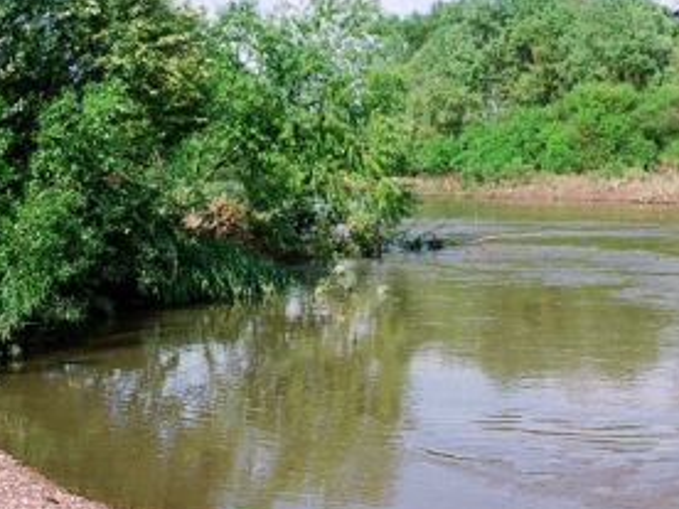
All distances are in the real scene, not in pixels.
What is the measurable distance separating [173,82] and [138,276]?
356 cm

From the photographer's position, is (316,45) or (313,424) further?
(316,45)

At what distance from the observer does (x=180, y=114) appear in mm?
26055

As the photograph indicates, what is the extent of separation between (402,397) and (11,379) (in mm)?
5540

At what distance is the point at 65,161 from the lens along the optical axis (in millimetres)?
19610

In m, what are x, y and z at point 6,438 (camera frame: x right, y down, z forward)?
(-3.70, 2.06, 15.20)

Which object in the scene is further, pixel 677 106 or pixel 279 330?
pixel 677 106

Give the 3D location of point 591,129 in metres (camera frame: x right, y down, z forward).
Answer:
(12.97, -6.47, 66.20)

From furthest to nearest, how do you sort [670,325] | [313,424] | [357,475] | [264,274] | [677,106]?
1. [677,106]
2. [264,274]
3. [670,325]
4. [313,424]
5. [357,475]

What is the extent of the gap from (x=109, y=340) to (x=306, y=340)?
3238mm

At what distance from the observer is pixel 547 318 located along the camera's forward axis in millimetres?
23243

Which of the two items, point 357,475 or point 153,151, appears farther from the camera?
point 153,151

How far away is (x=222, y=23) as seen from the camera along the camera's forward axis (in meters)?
29.4

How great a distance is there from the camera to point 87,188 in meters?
20.5

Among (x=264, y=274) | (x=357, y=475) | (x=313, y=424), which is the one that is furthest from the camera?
(x=264, y=274)

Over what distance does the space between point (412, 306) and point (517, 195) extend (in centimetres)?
4074

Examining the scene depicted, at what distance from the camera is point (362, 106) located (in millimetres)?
30766

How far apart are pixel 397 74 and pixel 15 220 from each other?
1434 centimetres

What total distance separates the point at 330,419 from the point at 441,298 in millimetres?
10814

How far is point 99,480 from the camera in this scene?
13.4 meters

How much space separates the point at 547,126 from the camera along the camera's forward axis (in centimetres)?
6985

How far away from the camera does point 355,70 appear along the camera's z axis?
101 feet

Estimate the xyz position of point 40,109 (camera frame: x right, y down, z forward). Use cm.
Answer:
(-456, -224, 2066)
